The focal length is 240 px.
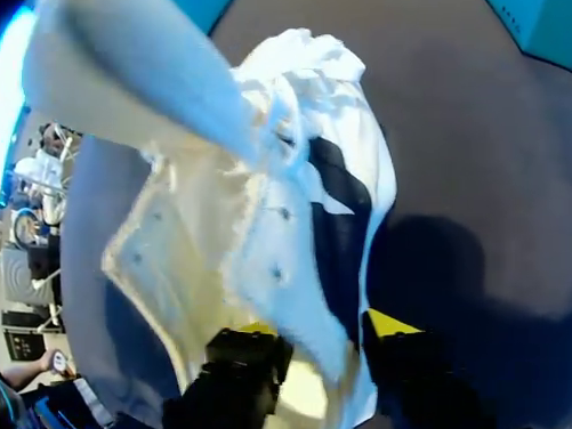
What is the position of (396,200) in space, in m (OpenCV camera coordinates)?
(0.070, -0.010, 0.142)

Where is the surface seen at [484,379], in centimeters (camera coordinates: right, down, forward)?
(12.7, 11.3, 9.0)

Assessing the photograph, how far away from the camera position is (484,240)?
4.42 inches

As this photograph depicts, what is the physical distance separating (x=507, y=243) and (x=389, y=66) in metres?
0.166

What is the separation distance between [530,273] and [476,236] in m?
0.052

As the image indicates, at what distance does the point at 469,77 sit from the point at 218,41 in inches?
12.50

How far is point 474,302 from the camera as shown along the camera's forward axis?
10.8 centimetres

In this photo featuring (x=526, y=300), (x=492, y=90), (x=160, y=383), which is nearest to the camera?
(x=526, y=300)

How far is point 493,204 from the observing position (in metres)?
0.112

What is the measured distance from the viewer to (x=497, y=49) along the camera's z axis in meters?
0.119

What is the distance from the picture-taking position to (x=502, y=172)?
112 mm

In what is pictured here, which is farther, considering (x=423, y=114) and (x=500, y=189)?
(x=423, y=114)

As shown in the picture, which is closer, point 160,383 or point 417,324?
point 417,324

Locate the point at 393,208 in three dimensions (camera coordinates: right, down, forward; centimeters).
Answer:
(6.8, -0.4, 14.2)

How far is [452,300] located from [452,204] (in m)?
0.062

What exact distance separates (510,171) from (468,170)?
0.035m

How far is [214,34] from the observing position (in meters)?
0.286

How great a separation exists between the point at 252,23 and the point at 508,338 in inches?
16.92

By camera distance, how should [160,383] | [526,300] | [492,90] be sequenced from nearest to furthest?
[526,300] < [492,90] < [160,383]

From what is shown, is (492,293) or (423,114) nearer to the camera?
(492,293)

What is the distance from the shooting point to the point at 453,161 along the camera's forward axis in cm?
12.9

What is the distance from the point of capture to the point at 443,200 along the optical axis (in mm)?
129

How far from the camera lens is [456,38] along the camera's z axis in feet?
0.455
